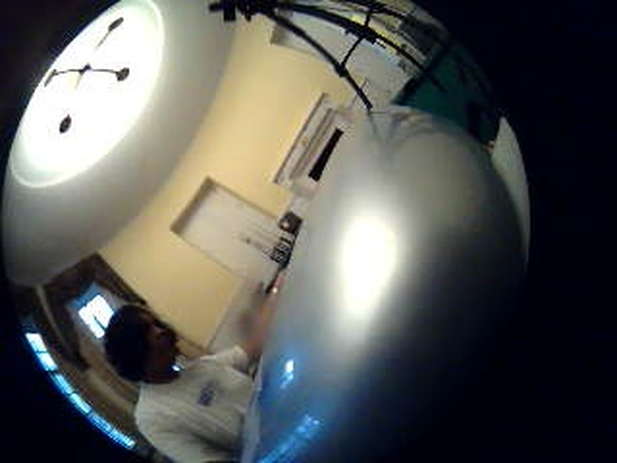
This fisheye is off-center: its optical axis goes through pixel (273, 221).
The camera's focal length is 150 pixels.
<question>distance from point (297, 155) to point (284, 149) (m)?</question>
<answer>~0.29 meters.</answer>
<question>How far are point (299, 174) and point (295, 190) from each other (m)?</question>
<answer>~0.31 meters.</answer>
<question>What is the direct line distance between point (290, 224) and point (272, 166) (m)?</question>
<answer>~1.18 meters.</answer>
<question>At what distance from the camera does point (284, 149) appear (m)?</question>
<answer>~2.71 meters.</answer>
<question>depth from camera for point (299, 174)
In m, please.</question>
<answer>~2.81 meters.</answer>
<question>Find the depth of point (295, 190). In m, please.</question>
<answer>~2.90 meters.</answer>
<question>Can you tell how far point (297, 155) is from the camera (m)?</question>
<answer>~2.69 meters.</answer>
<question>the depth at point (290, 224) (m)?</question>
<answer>~2.83 meters.</answer>
